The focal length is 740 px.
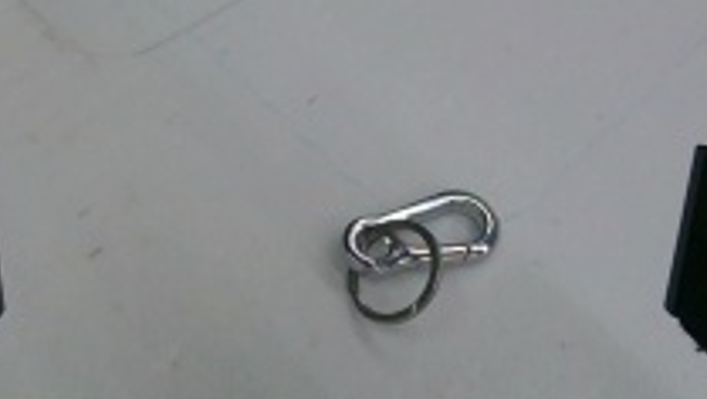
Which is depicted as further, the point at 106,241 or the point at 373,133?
the point at 373,133

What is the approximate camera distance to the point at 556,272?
22.5 cm

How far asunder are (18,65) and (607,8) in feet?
0.717

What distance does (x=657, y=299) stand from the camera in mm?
224

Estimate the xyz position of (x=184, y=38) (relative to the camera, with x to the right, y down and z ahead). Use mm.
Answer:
(-62, -59, 262)

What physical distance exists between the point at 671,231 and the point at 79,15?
0.705ft

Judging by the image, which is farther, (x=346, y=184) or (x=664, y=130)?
(x=664, y=130)

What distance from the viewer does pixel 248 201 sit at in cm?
22.9

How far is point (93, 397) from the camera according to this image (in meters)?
0.193

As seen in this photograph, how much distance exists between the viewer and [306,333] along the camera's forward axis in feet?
0.683

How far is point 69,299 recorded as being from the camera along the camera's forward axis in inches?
8.11

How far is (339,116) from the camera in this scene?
248 mm

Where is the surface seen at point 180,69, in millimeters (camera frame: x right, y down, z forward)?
(-61, -46, 254)

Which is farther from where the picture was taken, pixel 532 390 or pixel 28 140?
pixel 28 140

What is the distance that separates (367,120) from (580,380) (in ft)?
0.331

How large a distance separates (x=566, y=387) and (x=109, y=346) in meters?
0.124

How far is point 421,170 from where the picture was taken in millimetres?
240

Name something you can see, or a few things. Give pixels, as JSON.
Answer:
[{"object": "key ring", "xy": [417, 245]}]
